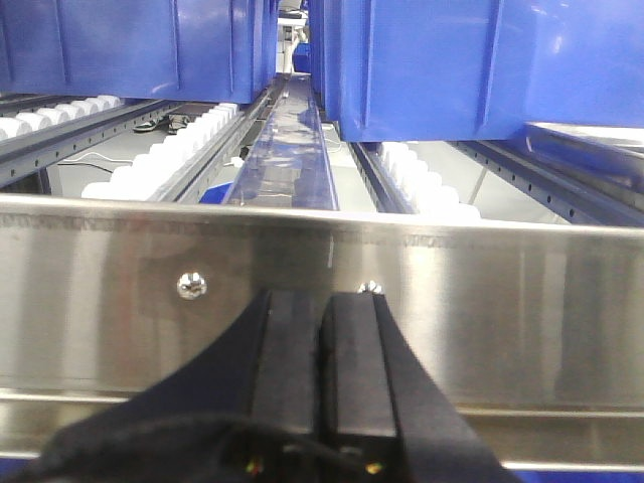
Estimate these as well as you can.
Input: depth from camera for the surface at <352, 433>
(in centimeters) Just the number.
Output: 7.1
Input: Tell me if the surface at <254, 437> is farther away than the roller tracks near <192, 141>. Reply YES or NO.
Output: NO
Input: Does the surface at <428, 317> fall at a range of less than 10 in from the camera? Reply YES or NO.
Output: YES
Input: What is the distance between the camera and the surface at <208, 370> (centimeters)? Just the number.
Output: 7.9
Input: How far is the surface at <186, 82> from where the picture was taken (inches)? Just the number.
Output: 24.3
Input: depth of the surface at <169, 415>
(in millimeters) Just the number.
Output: 67
